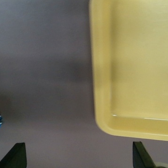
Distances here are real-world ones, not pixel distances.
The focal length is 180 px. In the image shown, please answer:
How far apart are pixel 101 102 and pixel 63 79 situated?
0.272 ft

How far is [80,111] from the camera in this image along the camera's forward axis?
0.370 m

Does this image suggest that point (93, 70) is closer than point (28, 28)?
Yes

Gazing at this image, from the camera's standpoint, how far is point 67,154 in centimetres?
44.4

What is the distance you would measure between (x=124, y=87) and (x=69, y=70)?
0.103m

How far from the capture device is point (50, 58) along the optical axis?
1.078ft

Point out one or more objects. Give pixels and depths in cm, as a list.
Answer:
- yellow tray [102,60]: 28.3 cm

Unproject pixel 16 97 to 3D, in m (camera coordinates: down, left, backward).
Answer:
(0.029, 0.144, -0.394)

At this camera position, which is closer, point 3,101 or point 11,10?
point 11,10

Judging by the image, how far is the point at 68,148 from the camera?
43.3cm

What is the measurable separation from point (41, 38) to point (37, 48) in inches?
0.83

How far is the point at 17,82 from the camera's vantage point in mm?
373

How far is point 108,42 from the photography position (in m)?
0.287

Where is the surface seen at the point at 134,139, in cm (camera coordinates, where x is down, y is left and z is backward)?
(11.5, -10.4, -37.3)

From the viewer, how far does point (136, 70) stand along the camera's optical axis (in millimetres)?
301

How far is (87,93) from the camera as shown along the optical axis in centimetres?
34.6

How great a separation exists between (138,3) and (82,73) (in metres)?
0.147

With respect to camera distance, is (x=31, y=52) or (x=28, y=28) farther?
(x=31, y=52)
